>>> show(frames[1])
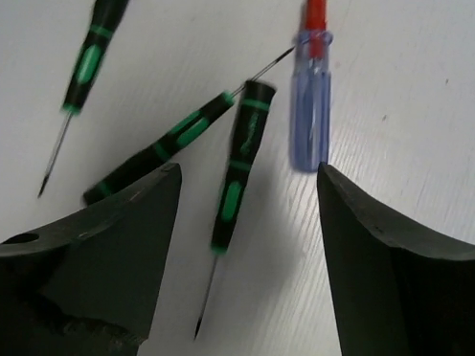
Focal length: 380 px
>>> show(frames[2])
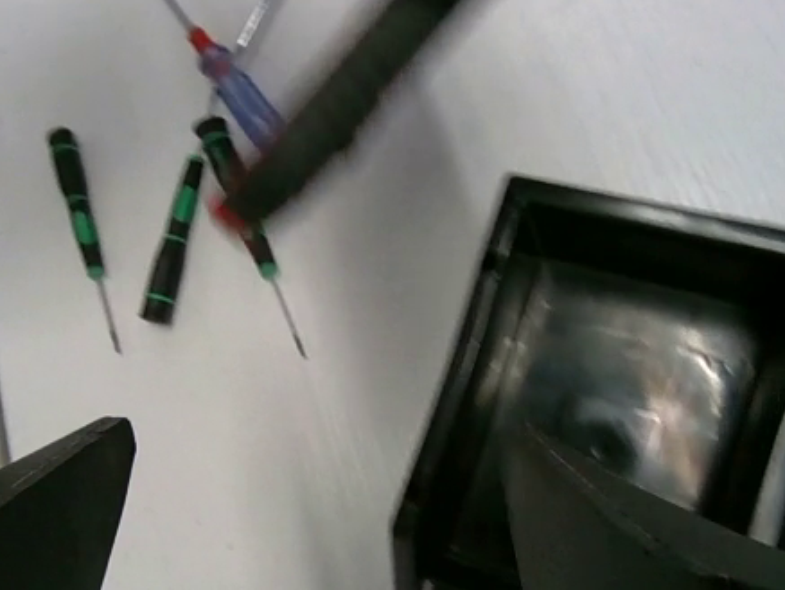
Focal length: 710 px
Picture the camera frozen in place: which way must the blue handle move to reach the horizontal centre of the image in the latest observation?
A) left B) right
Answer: B
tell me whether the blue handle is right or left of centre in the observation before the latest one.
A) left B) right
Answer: B
